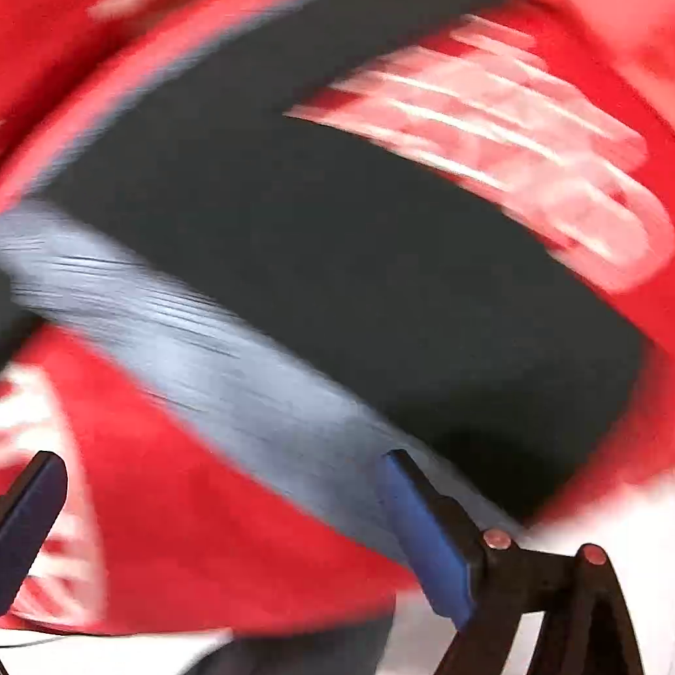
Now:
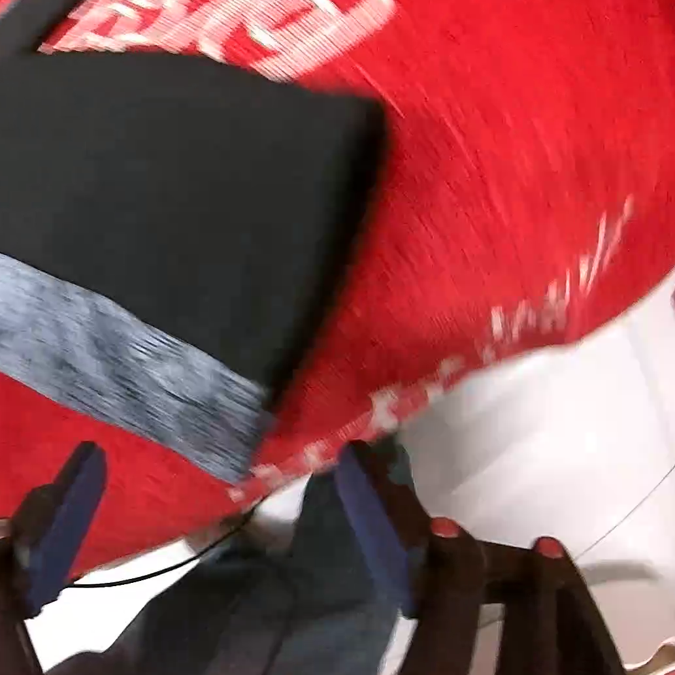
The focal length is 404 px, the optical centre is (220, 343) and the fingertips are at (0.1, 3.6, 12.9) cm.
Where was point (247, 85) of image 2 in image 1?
[556, 274]
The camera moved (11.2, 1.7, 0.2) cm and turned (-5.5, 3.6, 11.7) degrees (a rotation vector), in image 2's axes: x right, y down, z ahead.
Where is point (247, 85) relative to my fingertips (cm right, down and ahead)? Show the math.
Match in image 1: (556, 274)
Lens distortion: too large to triangulate
Estimated depth: about 14.1 cm
Right of the camera: about 1.1 cm
Down from the camera: about -10.6 cm
From the fingertips = (right, down, depth) - fingertips = (1.1, -10.6, 14.1) - (0.1, 3.6, 12.9) = (1.0, -14.2, 1.2) cm
Between the fingers? no
